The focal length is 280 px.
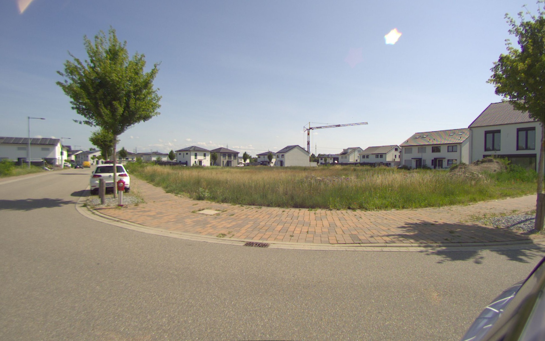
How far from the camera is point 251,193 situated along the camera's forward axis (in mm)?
11039

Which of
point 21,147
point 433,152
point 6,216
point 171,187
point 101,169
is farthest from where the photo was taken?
point 21,147

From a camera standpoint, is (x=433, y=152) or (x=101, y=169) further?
(x=433, y=152)

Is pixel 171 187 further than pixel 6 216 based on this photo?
Yes

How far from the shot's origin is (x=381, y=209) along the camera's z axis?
901 cm

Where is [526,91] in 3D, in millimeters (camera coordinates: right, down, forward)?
(6557, -1855, 7185)

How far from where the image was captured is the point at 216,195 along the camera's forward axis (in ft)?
37.1

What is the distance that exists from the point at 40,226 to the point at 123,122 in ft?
17.3

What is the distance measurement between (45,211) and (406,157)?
241ft

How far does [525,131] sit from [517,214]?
33821mm

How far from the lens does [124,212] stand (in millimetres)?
8851

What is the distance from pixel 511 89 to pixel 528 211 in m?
3.80

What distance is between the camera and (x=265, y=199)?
995 centimetres

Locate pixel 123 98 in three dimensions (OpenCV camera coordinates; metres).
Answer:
(-5.75, -2.62, 11.19)

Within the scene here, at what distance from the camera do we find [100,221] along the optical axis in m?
7.71

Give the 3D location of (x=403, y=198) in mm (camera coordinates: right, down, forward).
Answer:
(4746, 1062, 9937)

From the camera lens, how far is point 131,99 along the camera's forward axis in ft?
34.9

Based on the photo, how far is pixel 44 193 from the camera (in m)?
14.2

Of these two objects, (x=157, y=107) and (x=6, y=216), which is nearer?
(x=6, y=216)

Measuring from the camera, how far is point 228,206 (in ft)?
31.7

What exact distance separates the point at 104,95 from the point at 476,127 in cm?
4006

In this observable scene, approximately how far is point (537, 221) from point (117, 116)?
13.3 meters

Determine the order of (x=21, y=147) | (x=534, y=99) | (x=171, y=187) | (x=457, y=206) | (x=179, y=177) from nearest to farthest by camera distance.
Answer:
(x=534, y=99) < (x=457, y=206) < (x=171, y=187) < (x=179, y=177) < (x=21, y=147)
